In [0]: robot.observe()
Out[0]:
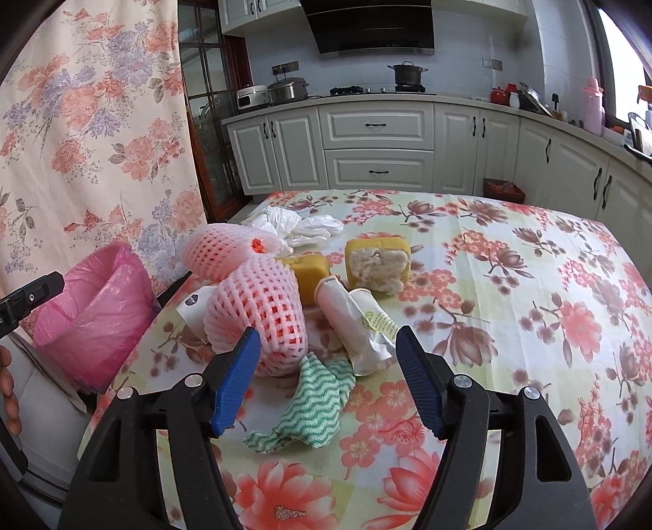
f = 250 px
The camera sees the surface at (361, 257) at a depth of two hundred thirty-one millimetres.
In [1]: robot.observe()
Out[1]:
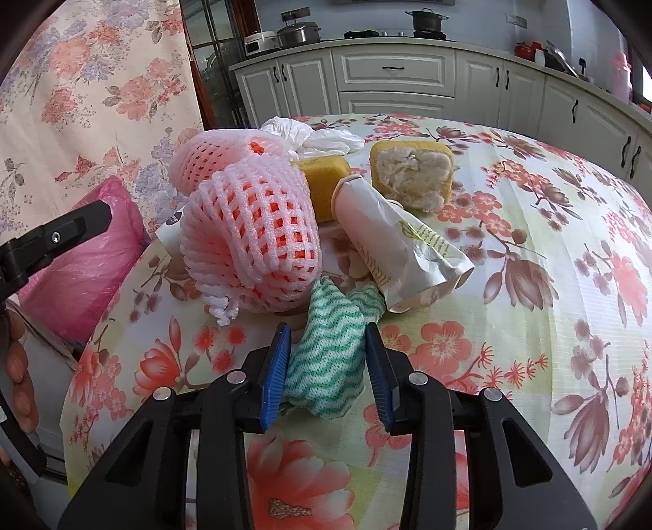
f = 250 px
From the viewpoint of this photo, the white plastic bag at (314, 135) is two hundred forty-nine millimetres away.
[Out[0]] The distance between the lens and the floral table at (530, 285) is two hundred twenty-nine millimetres.
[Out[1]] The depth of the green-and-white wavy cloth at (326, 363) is one hundred one millimetres.
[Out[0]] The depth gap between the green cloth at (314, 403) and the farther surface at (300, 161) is one thousand five hundred twenty millimetres.
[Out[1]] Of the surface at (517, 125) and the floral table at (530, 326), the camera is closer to the floral table at (530, 326).
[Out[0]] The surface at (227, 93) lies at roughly one thousand seven hundred thirty-two millimetres from the camera.
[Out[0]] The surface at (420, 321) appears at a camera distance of two hundred twenty-four millimetres.
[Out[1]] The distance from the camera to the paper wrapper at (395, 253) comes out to one hundred twenty-one millimetres.
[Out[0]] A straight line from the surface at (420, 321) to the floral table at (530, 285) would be one hundred fifty-seven millimetres long.
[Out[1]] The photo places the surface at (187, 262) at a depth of one hundred twenty-nine millimetres.
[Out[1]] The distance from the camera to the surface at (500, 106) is nine hundred seventy-eight millimetres.
